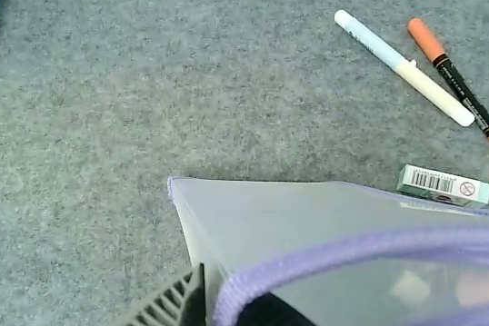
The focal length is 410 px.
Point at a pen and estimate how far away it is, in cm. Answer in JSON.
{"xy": [406, 69], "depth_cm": 32.7}
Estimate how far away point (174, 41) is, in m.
0.357
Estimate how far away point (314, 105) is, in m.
0.332
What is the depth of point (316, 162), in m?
0.317
